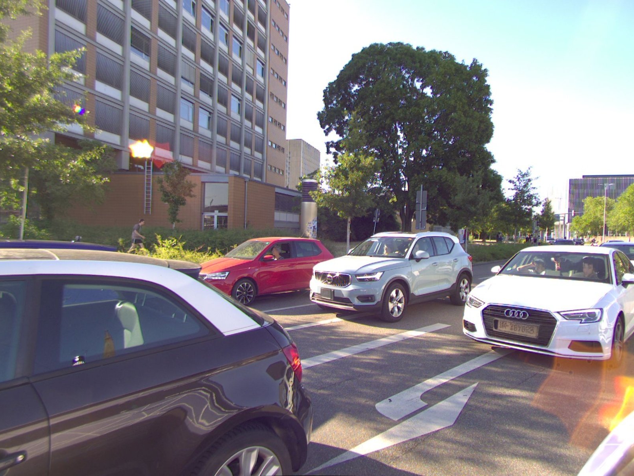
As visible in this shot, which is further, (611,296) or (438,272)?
(438,272)

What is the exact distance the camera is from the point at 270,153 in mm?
60858

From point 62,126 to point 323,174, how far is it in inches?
349

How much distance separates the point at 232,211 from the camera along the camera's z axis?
27160mm

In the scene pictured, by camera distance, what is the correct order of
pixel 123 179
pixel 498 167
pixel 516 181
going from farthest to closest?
pixel 498 167 → pixel 516 181 → pixel 123 179

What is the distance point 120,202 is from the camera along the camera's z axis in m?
28.9

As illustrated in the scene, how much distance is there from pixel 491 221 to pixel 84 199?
60476 millimetres

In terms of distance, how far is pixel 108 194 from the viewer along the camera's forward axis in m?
29.1

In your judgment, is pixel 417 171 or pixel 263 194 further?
pixel 417 171

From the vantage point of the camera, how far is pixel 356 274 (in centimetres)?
694

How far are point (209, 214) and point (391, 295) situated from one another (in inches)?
906

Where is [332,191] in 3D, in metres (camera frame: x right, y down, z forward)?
(0.63, -1.84, 16.17)

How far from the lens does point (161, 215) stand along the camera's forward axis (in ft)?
92.8

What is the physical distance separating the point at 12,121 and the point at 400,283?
8189 millimetres

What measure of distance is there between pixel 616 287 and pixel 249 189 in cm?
2595

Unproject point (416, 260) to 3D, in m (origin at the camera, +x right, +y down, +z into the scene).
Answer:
(1.94, 0.43, 7.68)

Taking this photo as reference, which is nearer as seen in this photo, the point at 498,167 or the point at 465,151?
the point at 465,151

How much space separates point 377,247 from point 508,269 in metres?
3.49

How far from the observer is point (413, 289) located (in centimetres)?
739

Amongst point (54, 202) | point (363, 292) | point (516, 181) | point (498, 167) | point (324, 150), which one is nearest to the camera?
point (363, 292)

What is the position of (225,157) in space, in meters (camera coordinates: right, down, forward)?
(-11.39, -9.61, 48.61)

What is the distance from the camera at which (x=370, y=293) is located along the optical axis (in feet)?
22.4

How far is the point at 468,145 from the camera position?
3129cm
